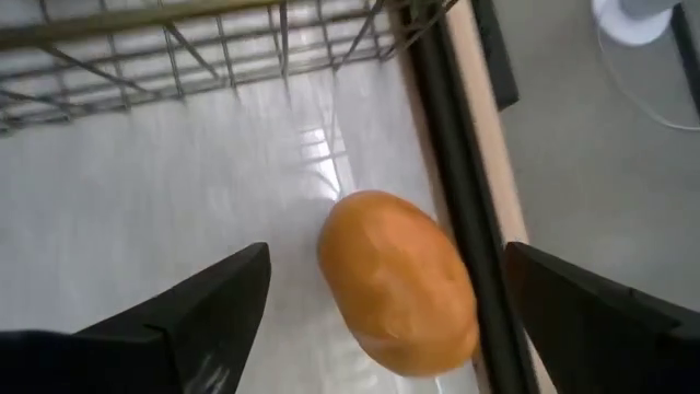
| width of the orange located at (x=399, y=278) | 6.2 centimeters |
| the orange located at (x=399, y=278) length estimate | 9.5 centimeters |
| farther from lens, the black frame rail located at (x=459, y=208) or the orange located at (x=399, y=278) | the black frame rail |
